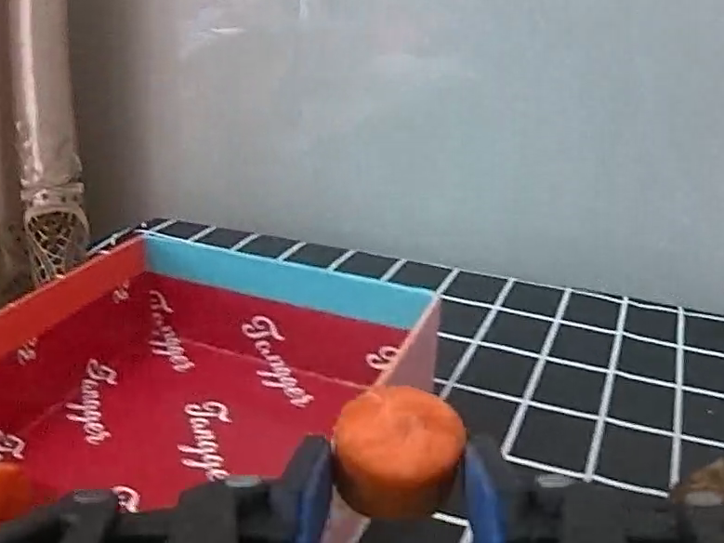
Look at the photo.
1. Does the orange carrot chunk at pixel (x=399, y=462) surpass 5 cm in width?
No.
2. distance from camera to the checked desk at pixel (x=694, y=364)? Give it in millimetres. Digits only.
381
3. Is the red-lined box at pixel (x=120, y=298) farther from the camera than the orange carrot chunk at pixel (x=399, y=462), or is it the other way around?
red-lined box
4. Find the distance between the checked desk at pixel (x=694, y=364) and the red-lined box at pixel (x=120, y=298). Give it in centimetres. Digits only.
32.7
